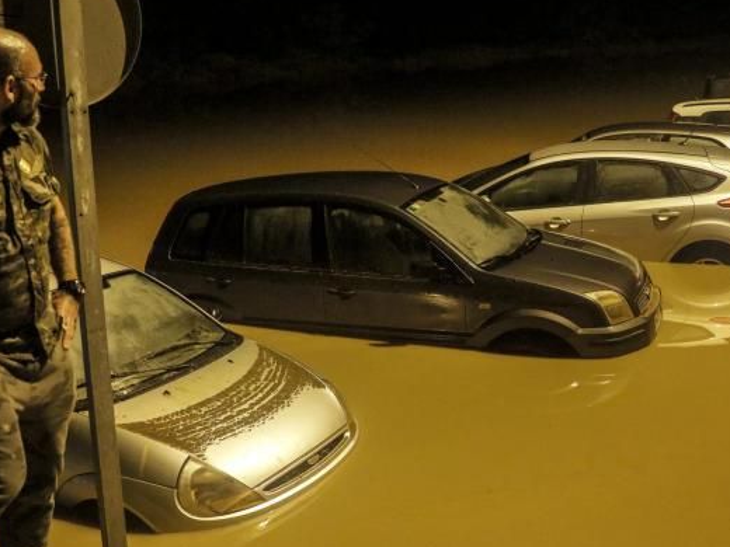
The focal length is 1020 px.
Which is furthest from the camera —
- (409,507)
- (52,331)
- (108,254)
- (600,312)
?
(108,254)

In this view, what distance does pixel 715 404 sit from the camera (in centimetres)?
715

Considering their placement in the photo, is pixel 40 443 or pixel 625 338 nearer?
pixel 40 443

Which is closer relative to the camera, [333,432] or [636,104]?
[333,432]

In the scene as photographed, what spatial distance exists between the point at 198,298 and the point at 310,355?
1.16m

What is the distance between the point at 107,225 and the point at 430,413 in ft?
24.5

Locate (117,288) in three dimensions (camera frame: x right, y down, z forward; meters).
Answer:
(-1.55, 0.09, 6.48)

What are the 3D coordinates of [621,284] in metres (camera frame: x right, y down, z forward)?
(1.99, 0.08, 7.90)

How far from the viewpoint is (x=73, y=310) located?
3.45 metres

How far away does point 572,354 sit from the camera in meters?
7.86

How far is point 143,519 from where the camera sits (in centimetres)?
554

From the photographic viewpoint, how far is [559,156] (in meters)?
9.95

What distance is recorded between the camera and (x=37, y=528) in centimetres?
361

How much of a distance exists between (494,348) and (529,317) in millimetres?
439

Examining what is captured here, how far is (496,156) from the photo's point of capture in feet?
57.3

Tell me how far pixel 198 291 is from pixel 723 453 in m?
4.39

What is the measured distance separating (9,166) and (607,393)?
17.1 ft

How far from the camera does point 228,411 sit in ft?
19.1

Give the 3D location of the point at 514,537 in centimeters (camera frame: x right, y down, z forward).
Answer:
(81, 143, 557)

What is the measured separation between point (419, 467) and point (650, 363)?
2.38m

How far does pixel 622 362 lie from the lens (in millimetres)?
7791

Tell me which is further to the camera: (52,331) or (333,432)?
(333,432)

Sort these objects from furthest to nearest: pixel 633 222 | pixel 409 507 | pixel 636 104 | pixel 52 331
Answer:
pixel 636 104 → pixel 633 222 → pixel 409 507 → pixel 52 331
